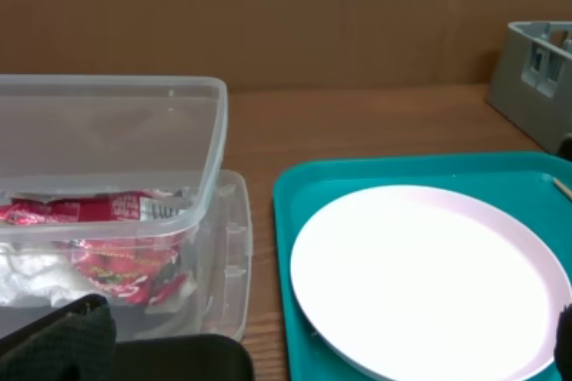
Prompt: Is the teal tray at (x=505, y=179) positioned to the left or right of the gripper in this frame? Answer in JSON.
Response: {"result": "right"}

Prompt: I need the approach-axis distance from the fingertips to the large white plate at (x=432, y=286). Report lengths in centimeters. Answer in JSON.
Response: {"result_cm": 17.8}

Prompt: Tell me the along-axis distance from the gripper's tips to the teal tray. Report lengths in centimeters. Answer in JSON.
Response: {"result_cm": 32.6}

